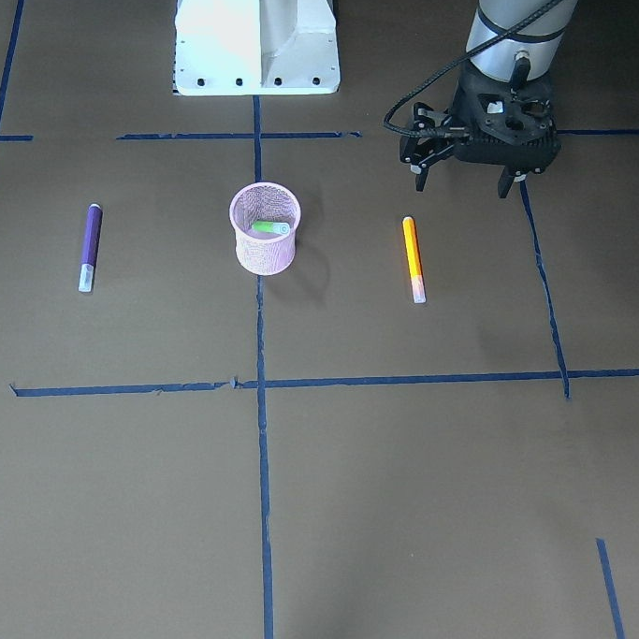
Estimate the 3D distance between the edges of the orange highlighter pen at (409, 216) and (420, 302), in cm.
13.2
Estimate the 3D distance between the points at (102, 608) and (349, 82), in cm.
83.1
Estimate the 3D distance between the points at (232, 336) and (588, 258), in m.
0.52
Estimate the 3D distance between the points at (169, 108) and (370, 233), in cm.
37.6
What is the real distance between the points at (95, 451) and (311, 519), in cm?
27.5
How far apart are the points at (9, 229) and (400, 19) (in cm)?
72.8
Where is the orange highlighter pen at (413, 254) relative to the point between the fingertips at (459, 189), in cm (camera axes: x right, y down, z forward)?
-1.9, 5.6, 19.2
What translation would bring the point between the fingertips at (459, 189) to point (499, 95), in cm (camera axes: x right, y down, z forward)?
-0.6, -5.0, -16.5
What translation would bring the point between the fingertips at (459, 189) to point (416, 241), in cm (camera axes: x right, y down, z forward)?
-1.4, 3.8, 20.0
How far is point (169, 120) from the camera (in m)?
1.01
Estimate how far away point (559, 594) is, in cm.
74.6
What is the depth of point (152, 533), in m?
0.76
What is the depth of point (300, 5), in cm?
102.6
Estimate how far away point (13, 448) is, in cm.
78.7
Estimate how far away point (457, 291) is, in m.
0.91
